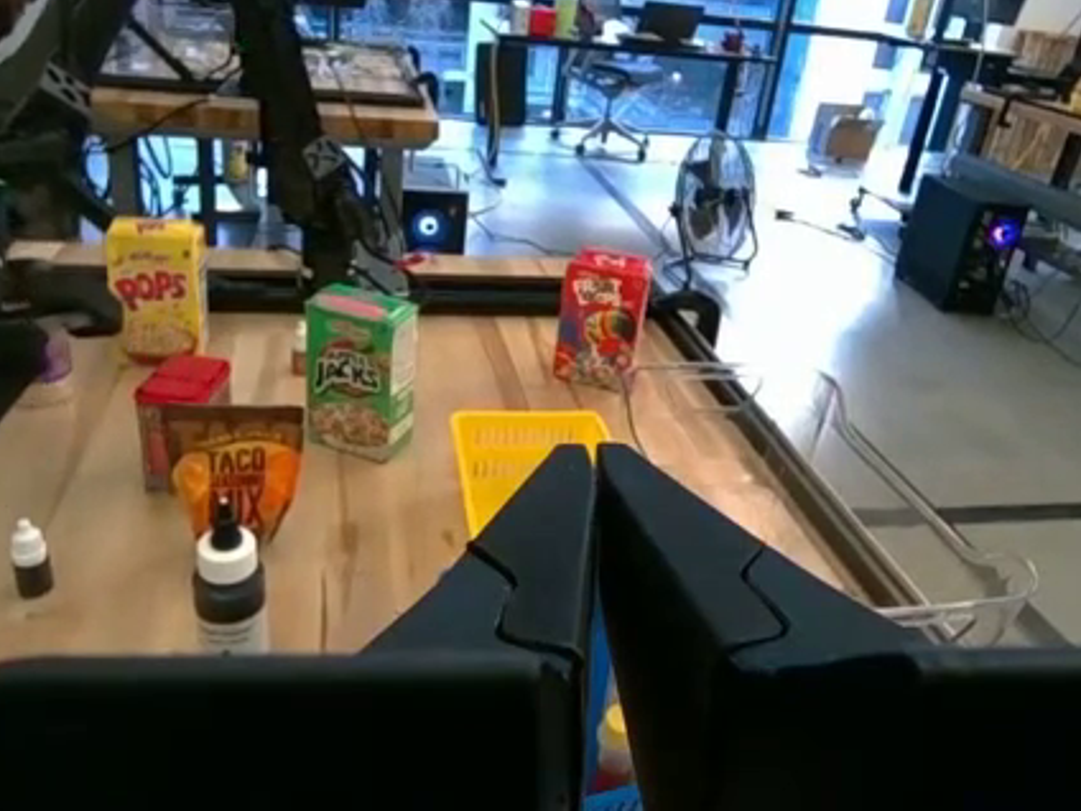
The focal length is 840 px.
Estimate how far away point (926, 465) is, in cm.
225.0
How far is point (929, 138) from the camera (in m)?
4.05
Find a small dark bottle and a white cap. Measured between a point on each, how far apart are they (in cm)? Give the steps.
Small dark bottle: at (233, 621), depth ≈ 40.3 cm
White cap: at (29, 547), depth ≈ 46.6 cm
Offset across the image ≈ 13.9 cm
Depth offset = 46.6 - 40.3 = 6.3 cm
Distance = √(offset across the image² + depth offset²) = √(13.9² + 6.3²) = 15.3 cm
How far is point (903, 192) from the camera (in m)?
4.21
